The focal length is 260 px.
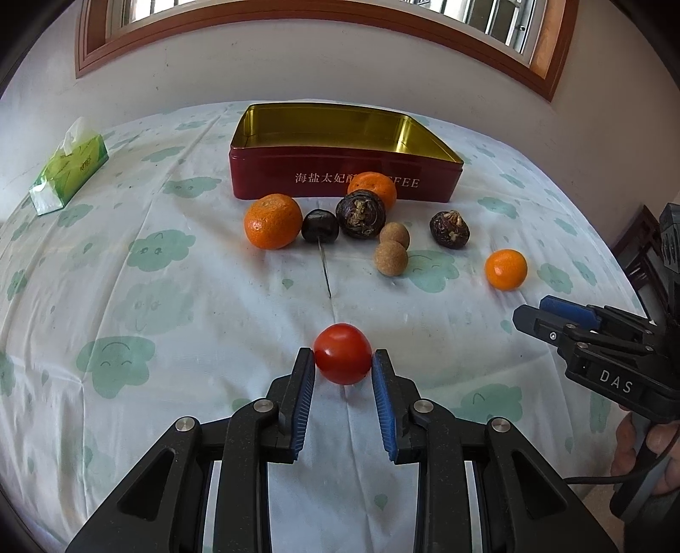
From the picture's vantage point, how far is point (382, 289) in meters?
0.18

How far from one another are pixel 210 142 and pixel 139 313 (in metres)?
0.28

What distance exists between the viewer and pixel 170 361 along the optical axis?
0.408 feet

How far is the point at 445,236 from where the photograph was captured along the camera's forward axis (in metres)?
0.21

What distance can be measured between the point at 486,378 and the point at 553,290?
0.512 feet

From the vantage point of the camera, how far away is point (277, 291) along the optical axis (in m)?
0.17

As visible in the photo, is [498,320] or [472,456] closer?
[472,456]

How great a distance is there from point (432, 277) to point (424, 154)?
0.704 ft

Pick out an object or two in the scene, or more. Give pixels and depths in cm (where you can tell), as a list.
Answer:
- green tissue pack [70, 172]
- small red tomato [343, 354]: 11.1 cm
- open red tin [340, 183]: 22.6 cm
- dark cherry [320, 226]: 18.3 cm

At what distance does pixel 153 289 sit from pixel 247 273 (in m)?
0.07

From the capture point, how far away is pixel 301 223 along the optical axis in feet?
0.58

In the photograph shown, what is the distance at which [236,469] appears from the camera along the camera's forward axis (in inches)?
1.89

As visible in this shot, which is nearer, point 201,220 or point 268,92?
point 201,220

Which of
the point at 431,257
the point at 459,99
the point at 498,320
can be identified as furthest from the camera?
the point at 459,99

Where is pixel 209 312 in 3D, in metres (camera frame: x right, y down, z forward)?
(-0.082, 0.015, 0.148)

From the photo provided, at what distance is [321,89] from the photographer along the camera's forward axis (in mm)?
534

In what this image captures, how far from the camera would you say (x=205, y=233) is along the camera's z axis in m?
0.19

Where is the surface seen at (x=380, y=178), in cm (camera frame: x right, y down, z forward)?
(3.2, -9.2, 20.4)
